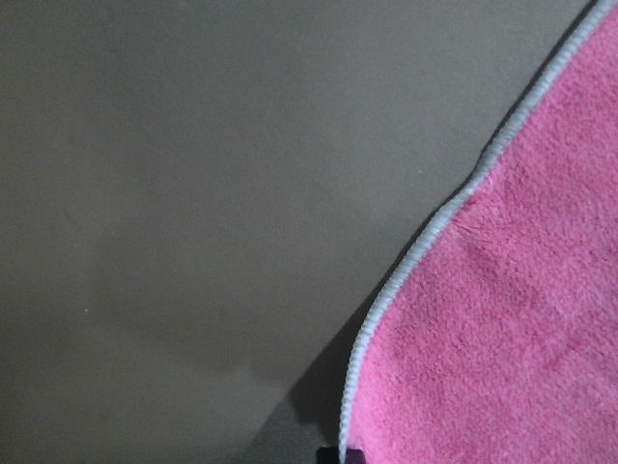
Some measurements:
Input: Q: distance between the spot at pixel 156,340 and the spot at pixel 511,261?
A: 6 centimetres
B: 22 centimetres
C: 14 centimetres
D: 9 centimetres
Output: C
Input: Depth reading at the spot at pixel 48,268?
A: 18 centimetres
B: 73 centimetres
C: 36 centimetres
Output: A
Input: The spot at pixel 162,404 closer than 40 centimetres to the lens?
A: No
B: Yes
Output: B
